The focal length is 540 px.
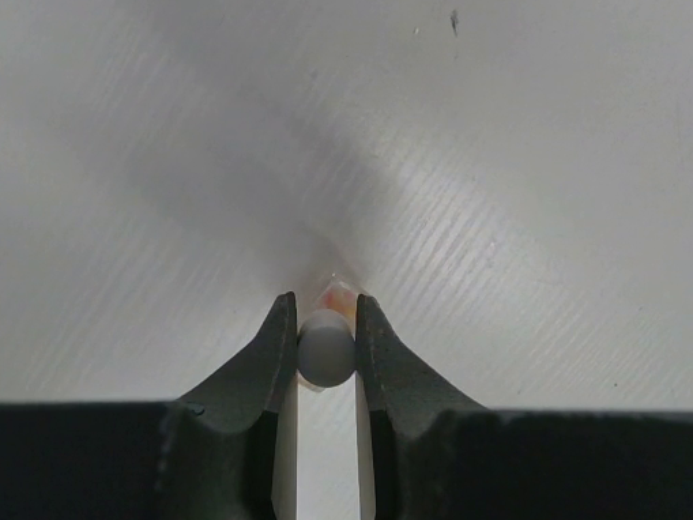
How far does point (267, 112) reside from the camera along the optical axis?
0.182 meters

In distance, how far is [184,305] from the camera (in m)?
0.199

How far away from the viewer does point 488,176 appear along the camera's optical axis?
0.194 metres

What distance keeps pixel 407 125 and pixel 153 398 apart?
0.464 feet

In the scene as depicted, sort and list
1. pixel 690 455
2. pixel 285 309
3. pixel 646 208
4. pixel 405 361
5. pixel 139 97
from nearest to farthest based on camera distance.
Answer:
1. pixel 690 455
2. pixel 405 361
3. pixel 285 309
4. pixel 139 97
5. pixel 646 208

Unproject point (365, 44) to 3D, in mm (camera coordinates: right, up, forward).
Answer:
(6, 73, 178)

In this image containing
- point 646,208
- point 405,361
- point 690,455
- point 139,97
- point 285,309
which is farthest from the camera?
point 646,208

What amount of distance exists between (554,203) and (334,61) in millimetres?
96

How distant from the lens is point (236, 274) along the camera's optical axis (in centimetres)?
19.7

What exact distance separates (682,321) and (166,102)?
8.45 inches

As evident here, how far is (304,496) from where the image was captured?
0.742 ft

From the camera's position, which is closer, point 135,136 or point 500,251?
point 135,136

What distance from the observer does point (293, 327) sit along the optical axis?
12.1 centimetres

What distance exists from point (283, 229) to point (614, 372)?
0.147 meters

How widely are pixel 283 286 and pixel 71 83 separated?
0.329ft

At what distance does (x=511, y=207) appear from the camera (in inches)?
7.78

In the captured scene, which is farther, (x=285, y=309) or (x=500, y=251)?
(x=500, y=251)

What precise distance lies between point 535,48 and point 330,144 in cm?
7.8

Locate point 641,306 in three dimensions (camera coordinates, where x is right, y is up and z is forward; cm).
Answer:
(11.7, -1.8, 21.3)

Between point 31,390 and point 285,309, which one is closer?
point 285,309

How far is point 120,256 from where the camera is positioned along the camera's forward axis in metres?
0.192

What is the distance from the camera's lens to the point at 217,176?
0.186 meters

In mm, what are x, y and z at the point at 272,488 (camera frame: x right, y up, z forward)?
(-9, -29, 68)
